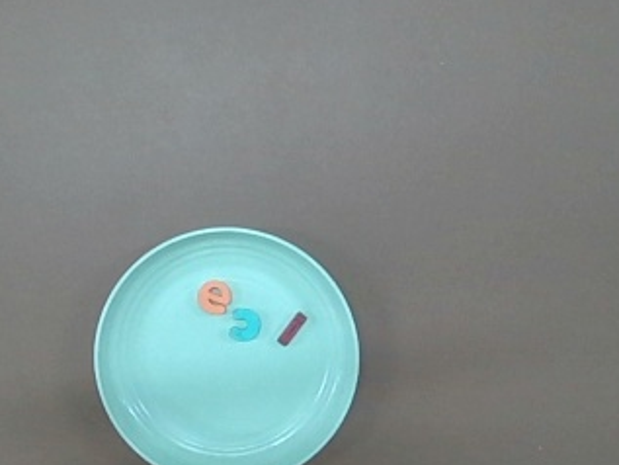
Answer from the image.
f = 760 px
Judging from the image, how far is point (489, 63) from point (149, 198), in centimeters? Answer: 27.4 cm
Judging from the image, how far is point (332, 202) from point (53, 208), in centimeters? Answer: 21.1 cm
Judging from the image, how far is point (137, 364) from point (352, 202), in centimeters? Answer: 20.5 cm
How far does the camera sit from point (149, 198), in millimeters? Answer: 568 mm
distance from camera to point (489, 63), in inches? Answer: 23.3 in
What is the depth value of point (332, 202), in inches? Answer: 23.0 in
